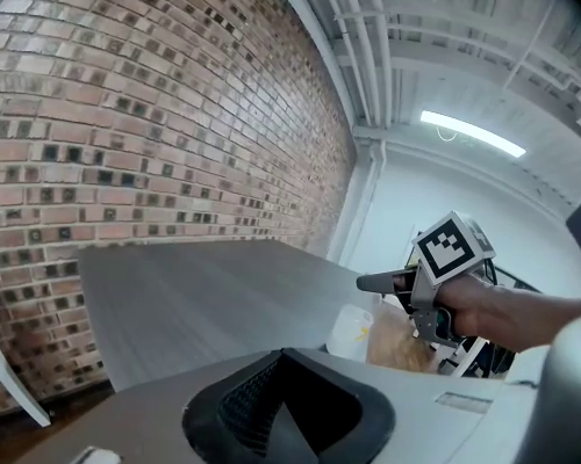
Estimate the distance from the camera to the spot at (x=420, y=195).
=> about 2.58 meters
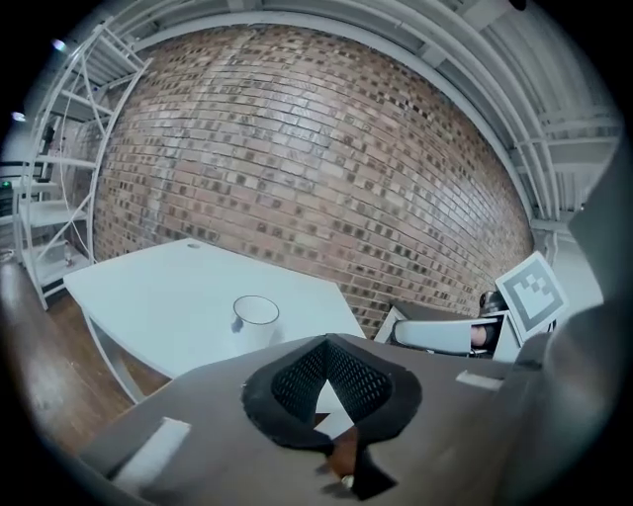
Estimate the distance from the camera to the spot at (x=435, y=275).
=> about 0.87 meters
